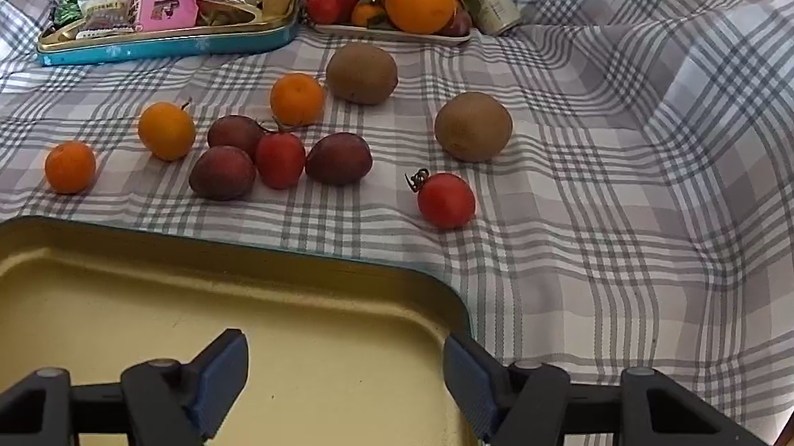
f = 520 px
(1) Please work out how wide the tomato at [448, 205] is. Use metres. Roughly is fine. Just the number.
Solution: 0.04
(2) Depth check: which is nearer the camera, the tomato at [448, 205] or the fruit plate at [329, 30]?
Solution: tomato
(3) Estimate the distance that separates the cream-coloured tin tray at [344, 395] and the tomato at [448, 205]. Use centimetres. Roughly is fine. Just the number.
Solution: 13
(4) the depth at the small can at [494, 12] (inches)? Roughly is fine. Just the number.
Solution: 23
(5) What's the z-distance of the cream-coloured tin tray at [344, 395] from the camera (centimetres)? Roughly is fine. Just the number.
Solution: 26
